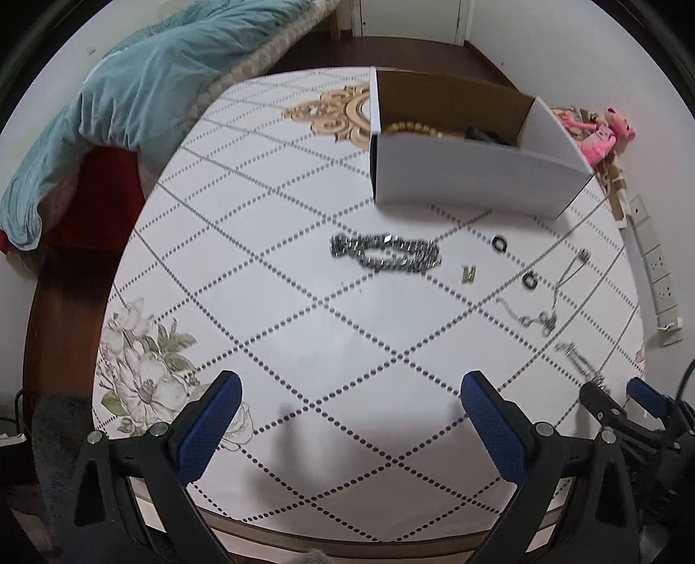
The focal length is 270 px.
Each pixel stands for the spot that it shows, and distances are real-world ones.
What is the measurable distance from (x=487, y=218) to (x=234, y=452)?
0.27 metres

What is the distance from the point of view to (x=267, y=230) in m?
0.20

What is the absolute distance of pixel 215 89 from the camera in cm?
34.0

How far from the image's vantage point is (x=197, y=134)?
0.895 ft

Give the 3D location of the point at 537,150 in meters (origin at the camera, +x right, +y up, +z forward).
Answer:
(0.195, 0.149, 0.195)

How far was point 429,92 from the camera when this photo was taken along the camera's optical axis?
0.20m

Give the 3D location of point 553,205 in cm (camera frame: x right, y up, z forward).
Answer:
(18.2, 8.0, 17.7)

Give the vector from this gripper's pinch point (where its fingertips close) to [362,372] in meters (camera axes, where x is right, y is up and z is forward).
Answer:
(0.008, -0.014, 0.033)

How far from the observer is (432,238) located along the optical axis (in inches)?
7.62

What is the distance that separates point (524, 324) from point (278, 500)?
0.21 metres

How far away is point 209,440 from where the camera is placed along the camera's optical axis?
3.01 inches

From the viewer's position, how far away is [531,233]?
0.19 metres

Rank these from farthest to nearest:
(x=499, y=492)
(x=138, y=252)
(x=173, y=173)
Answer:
(x=173, y=173) > (x=138, y=252) > (x=499, y=492)

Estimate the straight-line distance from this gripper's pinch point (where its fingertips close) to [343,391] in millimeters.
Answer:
39

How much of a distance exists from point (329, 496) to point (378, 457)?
43 millimetres

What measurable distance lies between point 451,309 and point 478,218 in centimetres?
8.6

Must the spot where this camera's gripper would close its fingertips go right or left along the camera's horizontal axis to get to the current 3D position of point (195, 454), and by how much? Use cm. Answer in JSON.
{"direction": "left", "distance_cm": 5.0}

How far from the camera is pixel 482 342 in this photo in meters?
0.16

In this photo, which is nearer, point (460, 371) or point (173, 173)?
point (460, 371)

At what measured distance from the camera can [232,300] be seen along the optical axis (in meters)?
0.18

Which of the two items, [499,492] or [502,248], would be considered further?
[502,248]

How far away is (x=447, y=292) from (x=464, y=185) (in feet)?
0.27

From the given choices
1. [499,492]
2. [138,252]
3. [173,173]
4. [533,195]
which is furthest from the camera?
[173,173]

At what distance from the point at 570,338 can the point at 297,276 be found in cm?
22.3

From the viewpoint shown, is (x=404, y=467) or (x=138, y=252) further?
(x=138, y=252)

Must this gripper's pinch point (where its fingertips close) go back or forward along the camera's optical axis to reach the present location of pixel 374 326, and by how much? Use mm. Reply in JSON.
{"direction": "forward", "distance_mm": 43}

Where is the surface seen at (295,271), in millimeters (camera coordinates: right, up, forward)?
(-40, 17, 190)
